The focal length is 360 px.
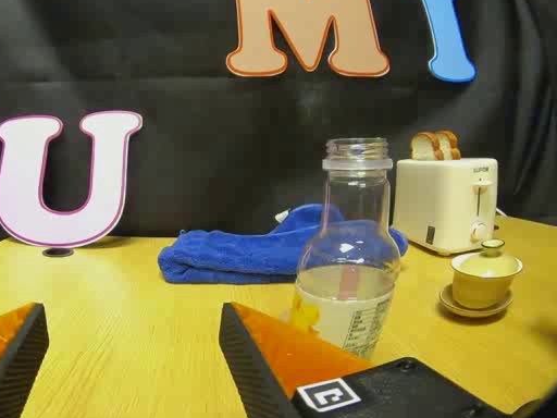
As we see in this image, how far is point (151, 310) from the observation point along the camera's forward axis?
329mm

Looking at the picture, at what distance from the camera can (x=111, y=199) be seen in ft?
1.77

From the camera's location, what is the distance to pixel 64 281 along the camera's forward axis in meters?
0.37

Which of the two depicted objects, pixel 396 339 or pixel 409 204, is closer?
pixel 396 339

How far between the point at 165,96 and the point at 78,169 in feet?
0.74

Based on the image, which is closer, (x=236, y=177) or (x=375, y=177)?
(x=375, y=177)

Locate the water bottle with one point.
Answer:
(348, 249)

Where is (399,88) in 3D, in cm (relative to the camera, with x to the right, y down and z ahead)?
(27.7, -26.2, 67.6)

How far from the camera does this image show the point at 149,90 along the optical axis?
21.98 inches

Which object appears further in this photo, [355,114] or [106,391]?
[355,114]

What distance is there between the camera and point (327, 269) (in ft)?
0.66

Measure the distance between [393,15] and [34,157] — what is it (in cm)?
81.6

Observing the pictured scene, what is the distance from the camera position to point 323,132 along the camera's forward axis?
670 mm

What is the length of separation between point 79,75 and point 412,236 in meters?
0.69

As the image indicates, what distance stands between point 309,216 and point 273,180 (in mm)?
157

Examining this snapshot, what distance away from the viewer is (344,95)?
66.0 centimetres

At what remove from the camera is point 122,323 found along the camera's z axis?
0.29 metres

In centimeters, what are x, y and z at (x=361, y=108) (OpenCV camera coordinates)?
(18.1, -21.5, 67.4)
